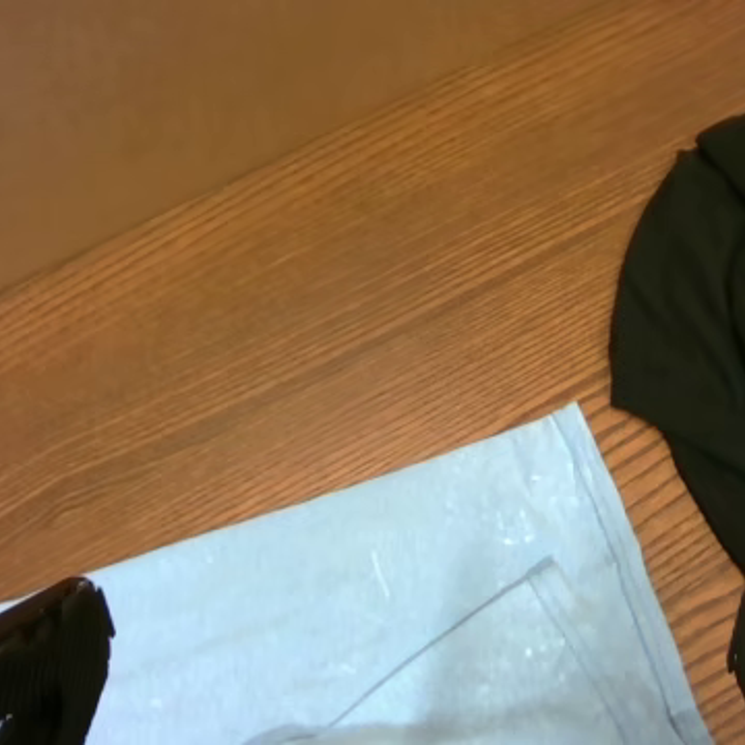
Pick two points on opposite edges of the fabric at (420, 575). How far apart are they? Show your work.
Physical span: about 29.2 cm
Opposite edges: (90, 575), (646, 575)
Span in the image = 646 - 90 = 556 px
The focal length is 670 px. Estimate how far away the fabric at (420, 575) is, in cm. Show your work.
Depth = focal length * physical span / span in the image = 670 * 29.2 / 556 = 35.2 cm
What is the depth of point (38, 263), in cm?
44.9
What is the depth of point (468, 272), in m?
0.419
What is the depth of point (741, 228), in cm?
40.3
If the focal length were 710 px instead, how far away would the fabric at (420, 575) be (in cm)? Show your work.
Depth = focal length * physical span / span in the image = 710 * 29.2 / 556 = 37.3 cm
